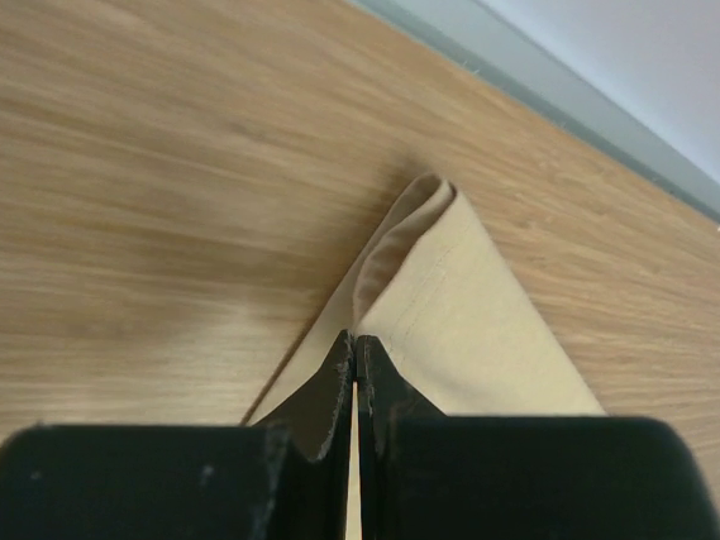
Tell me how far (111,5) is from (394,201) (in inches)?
4.38

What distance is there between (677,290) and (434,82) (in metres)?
0.296

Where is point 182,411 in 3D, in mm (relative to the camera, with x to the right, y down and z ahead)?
(-58, 47, 164)

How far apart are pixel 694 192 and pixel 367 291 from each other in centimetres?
35.4

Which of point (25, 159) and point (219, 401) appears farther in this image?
point (219, 401)

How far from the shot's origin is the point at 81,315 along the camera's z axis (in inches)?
5.53

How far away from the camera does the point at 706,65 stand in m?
0.241

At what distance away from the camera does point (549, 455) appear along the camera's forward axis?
1.27 inches

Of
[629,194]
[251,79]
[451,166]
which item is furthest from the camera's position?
[629,194]

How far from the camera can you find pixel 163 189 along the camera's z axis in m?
0.147

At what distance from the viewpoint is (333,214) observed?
18.2 centimetres

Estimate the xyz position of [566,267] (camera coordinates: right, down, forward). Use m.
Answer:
(0.117, -0.001, 0.279)

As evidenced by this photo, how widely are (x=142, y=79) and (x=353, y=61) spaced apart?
0.072 metres

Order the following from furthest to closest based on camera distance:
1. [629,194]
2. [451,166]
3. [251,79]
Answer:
[629,194], [451,166], [251,79]

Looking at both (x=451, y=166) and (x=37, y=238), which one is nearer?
(x=37, y=238)

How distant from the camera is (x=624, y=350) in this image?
0.344 m

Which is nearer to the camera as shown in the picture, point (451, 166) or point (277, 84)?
point (277, 84)

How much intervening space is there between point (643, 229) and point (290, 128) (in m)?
0.265

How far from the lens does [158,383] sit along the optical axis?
15.7 centimetres

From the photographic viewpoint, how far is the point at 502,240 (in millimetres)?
242

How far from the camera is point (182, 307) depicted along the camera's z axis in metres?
0.157

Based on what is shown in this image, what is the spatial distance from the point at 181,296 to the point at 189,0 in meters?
0.086

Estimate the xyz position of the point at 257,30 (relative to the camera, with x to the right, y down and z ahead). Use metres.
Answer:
(-0.031, -0.073, 0.154)
